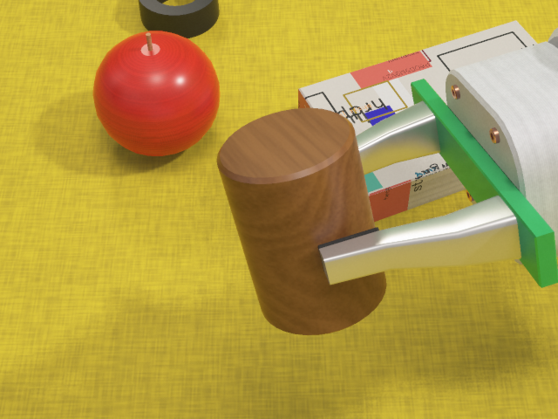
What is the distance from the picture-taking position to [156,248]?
50.2 cm

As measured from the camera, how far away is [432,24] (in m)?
0.61

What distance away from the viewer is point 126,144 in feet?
1.70

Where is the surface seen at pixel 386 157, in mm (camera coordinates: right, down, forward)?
(38, -18, 348)

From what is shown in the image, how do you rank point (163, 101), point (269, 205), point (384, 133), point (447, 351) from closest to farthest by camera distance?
point (269, 205)
point (384, 133)
point (447, 351)
point (163, 101)

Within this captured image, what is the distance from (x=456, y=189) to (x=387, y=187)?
0.156ft

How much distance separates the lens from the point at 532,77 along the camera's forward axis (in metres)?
0.31

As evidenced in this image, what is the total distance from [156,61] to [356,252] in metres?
0.24

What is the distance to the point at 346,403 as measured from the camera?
44.4 centimetres

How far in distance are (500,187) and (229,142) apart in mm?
86

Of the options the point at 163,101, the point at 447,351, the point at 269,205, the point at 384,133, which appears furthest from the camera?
the point at 163,101

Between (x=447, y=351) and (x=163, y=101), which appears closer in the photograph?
(x=447, y=351)

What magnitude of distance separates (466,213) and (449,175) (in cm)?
21.8

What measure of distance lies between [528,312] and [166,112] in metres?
0.21

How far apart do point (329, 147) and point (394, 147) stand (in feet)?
0.19

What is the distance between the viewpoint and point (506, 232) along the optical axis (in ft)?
0.94

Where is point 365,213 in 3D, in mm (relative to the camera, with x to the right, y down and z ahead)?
(27, 1, 310)

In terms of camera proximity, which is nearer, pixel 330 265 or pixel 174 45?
pixel 330 265

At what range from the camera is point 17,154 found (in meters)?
0.55

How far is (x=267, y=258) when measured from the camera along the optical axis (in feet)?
1.01

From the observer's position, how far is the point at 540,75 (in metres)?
0.31

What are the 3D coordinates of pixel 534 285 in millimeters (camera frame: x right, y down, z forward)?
(126, 38, 484)
